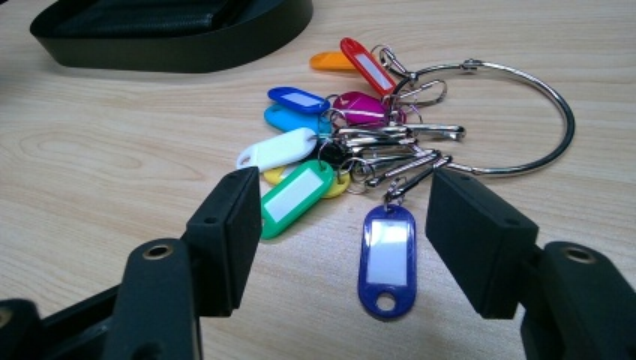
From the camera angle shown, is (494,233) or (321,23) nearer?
(494,233)

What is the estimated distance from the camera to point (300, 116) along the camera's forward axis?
190mm

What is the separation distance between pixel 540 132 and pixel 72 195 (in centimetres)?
25.6

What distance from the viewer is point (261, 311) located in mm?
126

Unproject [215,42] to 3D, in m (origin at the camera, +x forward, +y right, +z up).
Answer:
(0.234, -0.074, 0.099)

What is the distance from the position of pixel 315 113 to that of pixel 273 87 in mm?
52

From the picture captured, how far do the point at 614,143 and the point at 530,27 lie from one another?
10.9cm

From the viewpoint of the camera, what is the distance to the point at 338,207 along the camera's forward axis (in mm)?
151

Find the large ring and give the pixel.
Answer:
(558, 138)

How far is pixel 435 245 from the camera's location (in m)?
0.096

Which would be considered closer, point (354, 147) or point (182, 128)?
point (354, 147)

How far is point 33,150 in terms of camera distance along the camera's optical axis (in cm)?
22.8

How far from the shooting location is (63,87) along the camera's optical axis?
284mm

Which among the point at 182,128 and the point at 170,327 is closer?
the point at 170,327

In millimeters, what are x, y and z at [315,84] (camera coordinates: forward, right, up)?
(216, -1, 63)

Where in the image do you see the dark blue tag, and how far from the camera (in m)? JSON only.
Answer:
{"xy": [387, 260], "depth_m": 0.127}

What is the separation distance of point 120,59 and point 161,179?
0.509 ft

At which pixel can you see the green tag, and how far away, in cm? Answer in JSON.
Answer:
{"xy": [294, 197], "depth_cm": 14.9}

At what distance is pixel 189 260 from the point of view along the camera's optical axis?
0.216 feet

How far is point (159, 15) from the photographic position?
0.297 m
